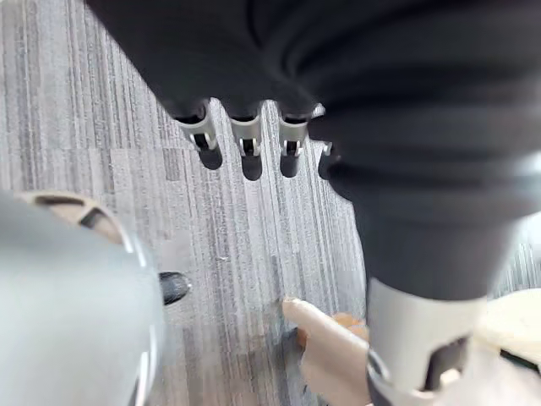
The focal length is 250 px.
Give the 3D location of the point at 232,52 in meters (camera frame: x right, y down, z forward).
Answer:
(-0.011, -0.041, 0.065)

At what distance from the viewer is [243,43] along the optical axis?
6.1 cm

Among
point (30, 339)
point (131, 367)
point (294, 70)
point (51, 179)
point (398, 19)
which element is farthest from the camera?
point (51, 179)

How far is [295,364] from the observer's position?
61.5 cm

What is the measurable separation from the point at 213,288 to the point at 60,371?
1.443 feet

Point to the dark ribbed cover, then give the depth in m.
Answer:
(380, 127), 0.051 m

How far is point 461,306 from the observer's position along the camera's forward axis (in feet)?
0.200

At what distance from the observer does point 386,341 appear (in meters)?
0.075

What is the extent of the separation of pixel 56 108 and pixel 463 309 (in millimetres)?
658

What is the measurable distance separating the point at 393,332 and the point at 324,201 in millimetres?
635

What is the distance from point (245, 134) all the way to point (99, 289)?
132 millimetres

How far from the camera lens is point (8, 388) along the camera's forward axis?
108mm

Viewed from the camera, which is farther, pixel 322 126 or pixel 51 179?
pixel 51 179

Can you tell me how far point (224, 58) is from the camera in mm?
68

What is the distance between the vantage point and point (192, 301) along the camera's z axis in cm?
53.8

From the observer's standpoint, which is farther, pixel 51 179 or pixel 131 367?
pixel 51 179

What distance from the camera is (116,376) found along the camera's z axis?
160 millimetres

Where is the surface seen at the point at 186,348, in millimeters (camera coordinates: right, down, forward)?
(-185, 280, 526)
